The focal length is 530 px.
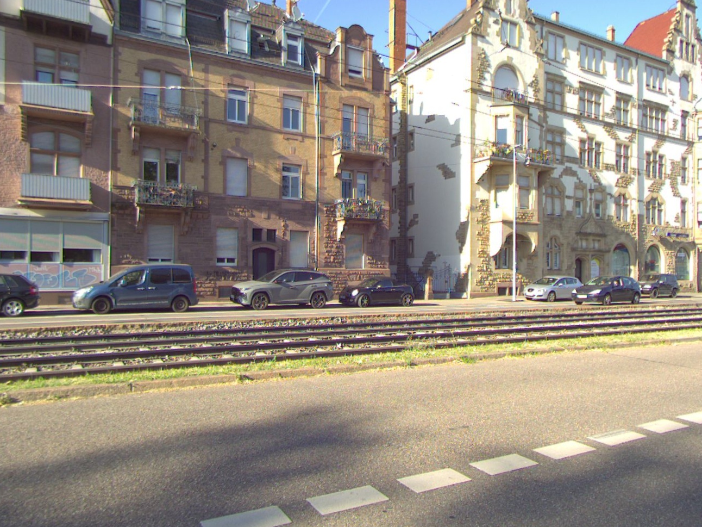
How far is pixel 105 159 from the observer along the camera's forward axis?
23578 mm

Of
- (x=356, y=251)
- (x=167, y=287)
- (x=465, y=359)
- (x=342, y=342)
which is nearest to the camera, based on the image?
(x=465, y=359)

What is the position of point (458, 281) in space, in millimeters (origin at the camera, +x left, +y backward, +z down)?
(-6853, -34090, 1116)

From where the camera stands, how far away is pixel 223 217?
86.0ft

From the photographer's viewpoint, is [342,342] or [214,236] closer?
[342,342]

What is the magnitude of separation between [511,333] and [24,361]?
9593mm

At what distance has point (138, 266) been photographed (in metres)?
20.0

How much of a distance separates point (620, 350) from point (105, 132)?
2218cm

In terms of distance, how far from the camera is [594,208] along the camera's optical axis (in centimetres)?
4084

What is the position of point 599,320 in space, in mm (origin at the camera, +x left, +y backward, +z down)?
(-7480, -16033, 1652)

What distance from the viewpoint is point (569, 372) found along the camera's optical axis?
733cm

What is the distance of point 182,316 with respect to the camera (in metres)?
16.0

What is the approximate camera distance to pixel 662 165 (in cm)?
4463

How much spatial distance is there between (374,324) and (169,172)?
1994cm

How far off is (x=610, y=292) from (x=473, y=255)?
9.16 metres

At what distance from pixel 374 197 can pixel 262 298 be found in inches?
387

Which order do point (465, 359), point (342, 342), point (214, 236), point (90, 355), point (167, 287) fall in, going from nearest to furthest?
point (465, 359) < point (90, 355) < point (342, 342) < point (167, 287) < point (214, 236)

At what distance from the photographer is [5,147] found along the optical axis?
21794 millimetres

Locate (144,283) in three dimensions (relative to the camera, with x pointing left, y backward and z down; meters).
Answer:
(7.64, -19.86, 0.71)

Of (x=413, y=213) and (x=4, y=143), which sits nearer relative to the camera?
(x=4, y=143)

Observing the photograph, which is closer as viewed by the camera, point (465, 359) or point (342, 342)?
point (465, 359)

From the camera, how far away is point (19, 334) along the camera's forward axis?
39.5 feet

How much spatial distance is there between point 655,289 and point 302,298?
26.9m
